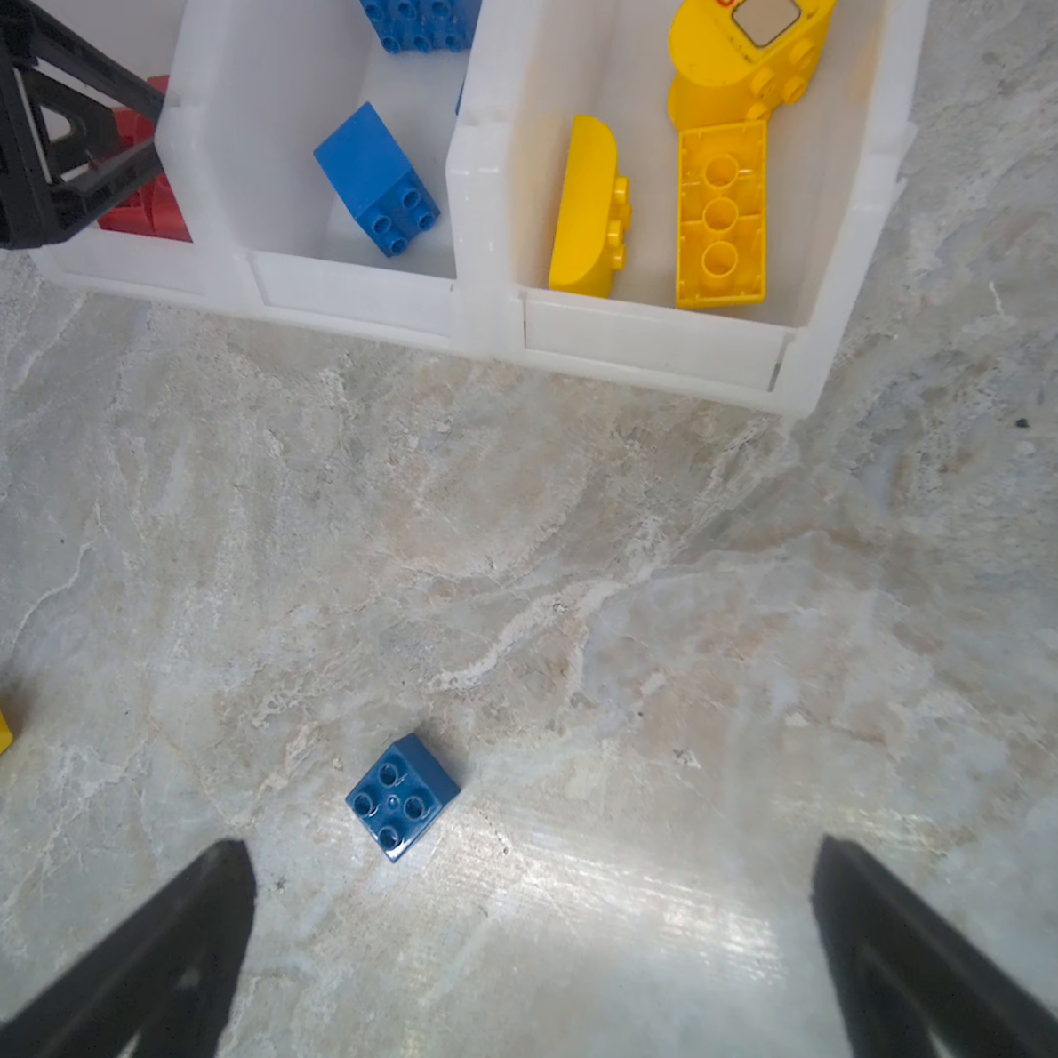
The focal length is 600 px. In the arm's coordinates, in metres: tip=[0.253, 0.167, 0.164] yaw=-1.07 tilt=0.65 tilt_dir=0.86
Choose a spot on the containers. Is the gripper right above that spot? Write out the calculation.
Containers: at (362, 296)
Spot straight below the gripper: (626, 718)
Offset right in the picture ≈ -0.097 m
Offset up in the picture ≈ 0.158 m
Picture right, in the arm's axes = (cos(yaw), sin(yaw)) = (cos(-1.07), sin(-1.07)) = (0.480, -0.877)
Picture up, in the arm's axes = (-sin(yaw), cos(yaw)) = (0.877, 0.480)
Move = offset right × picture right + offset up × picture up = -0.097 × (0.480, -0.877) + 0.158 × (0.877, 0.480) = (0.092, 0.161) m
Goal = tip + move = (0.253, 0.167) + (0.092, 0.161) = (0.345, 0.328) m
Distance to move = √(0.092² + 0.161²) = 0.185 m
Lined up (within 0.02 m)? 0.185 ≥ 0.02, so no
